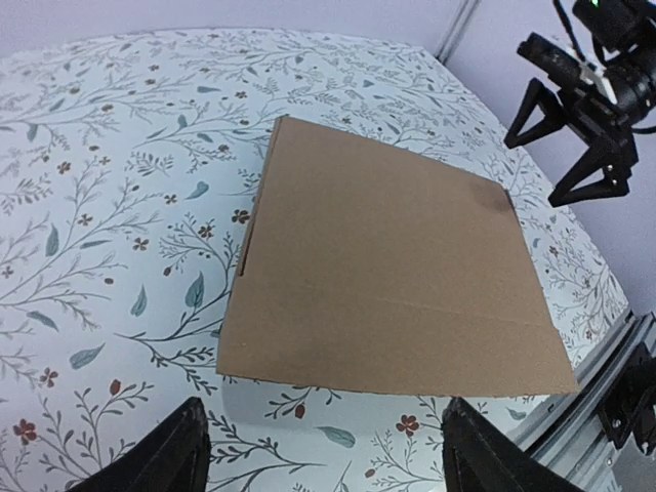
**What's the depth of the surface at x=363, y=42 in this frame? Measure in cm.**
About 63.5 cm.

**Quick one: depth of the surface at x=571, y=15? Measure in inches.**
Somewhere near 17.9 in.

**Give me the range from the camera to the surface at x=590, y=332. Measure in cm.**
I'd estimate 35.7 cm.

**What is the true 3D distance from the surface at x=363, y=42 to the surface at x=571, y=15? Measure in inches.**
They're about 17.0 in apart.

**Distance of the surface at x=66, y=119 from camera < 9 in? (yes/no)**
no

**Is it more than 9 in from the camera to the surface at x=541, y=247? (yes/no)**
yes

